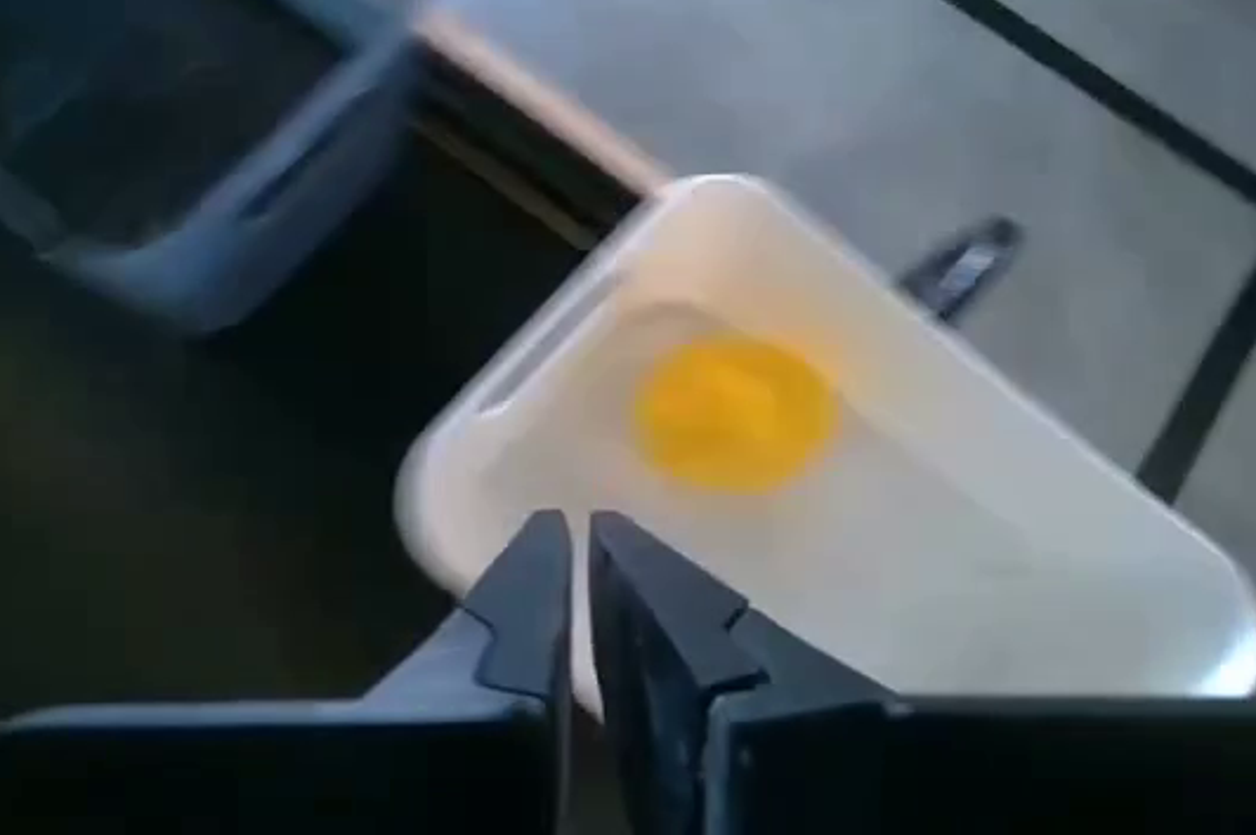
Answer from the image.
The range from the camera to the yellow lemon is 23.0 cm.
The width across the yellow lemon works out to 6.3 cm.
The vector from the yellow lemon at (737, 411) to the white basket at (1023, 579) has a length of 9.5 cm.
